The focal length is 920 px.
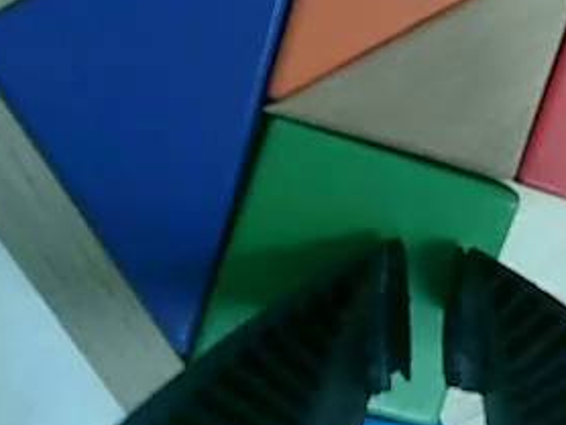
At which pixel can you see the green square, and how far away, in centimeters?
(359,226), 12.1 centimeters

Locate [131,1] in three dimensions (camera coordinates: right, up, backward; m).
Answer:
(-0.018, 0.025, -0.114)

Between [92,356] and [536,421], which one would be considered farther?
[92,356]

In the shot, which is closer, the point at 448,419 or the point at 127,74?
the point at 127,74

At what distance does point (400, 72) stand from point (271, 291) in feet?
0.110

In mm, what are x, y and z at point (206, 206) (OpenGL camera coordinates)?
(-10, 1, -121)

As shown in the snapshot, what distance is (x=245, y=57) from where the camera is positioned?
116mm

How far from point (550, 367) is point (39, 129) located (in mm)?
67

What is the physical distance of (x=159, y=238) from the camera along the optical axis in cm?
12.2

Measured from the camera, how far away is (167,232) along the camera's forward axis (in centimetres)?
12.2

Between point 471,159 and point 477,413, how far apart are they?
41 millimetres

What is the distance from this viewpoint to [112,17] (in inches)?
4.51

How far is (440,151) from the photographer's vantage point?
0.394ft

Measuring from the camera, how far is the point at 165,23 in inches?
4.52

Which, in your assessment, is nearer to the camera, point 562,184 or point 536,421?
point 536,421

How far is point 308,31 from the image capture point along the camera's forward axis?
115 millimetres

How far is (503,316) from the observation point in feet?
0.356

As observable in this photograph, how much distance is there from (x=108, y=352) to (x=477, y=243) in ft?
0.164
